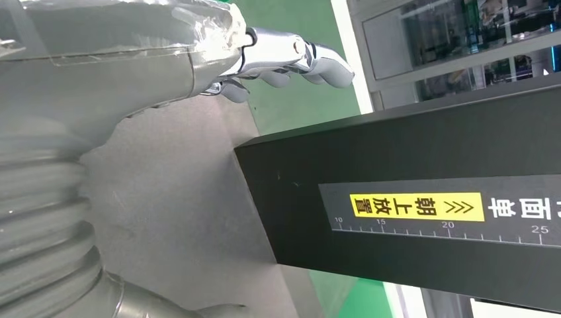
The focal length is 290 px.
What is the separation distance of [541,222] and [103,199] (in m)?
0.27

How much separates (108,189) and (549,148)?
0.874ft

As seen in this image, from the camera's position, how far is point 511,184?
0.16 m

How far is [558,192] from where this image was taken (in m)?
0.15

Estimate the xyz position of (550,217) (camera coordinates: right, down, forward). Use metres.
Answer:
(0.151, 0.032, 0.159)

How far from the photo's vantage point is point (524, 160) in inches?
6.12

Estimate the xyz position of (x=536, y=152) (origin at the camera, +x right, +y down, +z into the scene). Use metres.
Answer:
(0.137, -0.005, 0.152)

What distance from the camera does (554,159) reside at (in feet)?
0.49

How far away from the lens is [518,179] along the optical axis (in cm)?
16.0

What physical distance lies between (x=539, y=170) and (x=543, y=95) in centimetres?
4.1

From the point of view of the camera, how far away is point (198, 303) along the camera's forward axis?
0.25m

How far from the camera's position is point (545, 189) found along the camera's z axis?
15.5cm

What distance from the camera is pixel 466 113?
0.16 meters

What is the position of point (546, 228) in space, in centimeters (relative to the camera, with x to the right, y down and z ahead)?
(15.2, 3.9, 16.2)

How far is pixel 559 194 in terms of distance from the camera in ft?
0.50
